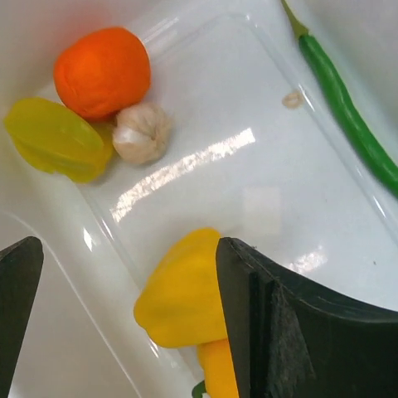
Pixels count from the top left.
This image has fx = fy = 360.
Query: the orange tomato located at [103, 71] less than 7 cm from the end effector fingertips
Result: No
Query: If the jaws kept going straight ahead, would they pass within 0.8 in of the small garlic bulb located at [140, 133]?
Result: No
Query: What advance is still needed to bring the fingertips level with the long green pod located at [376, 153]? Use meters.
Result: 0.112
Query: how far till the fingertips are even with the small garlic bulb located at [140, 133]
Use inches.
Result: 5.0
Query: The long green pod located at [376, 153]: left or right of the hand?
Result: right
